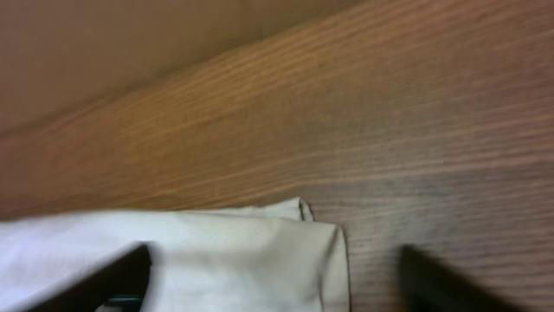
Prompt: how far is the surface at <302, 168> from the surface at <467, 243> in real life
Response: 10.7 centimetres

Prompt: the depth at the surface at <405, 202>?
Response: 17.1 centimetres

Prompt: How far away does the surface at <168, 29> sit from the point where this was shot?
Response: 27.2 centimetres

